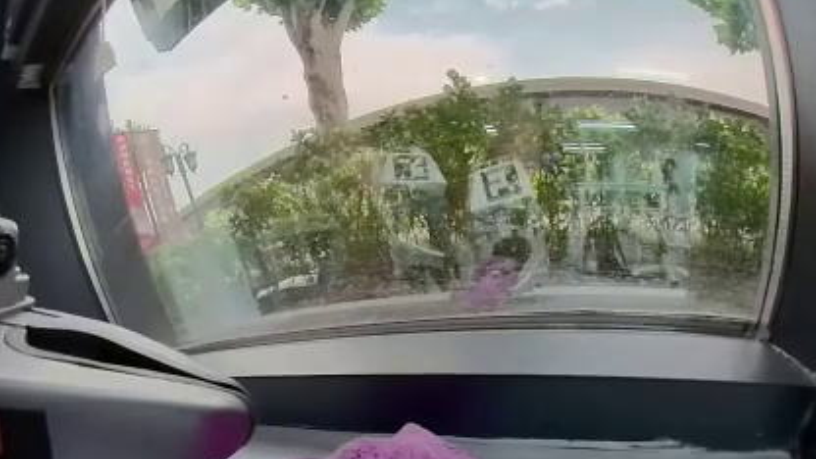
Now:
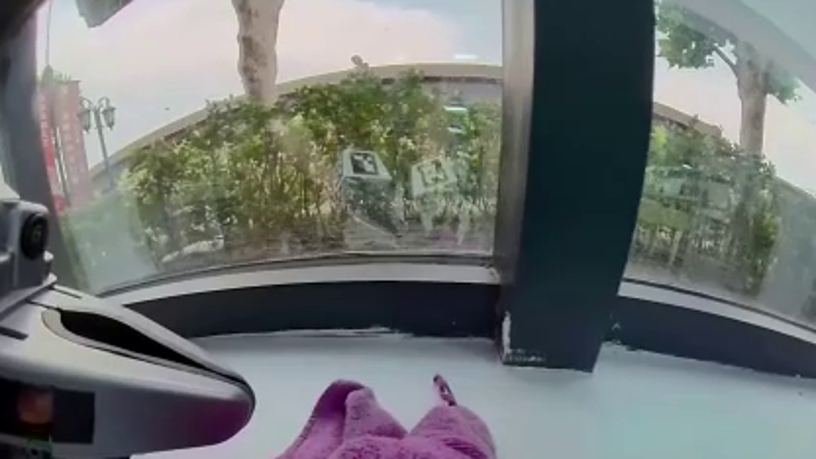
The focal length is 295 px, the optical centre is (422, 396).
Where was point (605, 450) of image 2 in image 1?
out of view
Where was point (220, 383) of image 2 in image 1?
moved
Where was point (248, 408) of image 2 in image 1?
moved
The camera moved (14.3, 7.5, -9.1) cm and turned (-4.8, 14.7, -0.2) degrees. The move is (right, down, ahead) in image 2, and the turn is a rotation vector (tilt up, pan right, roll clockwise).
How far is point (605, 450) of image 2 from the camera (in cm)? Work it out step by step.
Match in image 1: out of view, so can't triangulate
Depth by eye ≈ 16.4 cm
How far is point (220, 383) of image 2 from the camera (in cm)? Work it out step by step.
Match in image 1: it moved, so can't triangulate
Depth by eye ≈ 11.2 cm
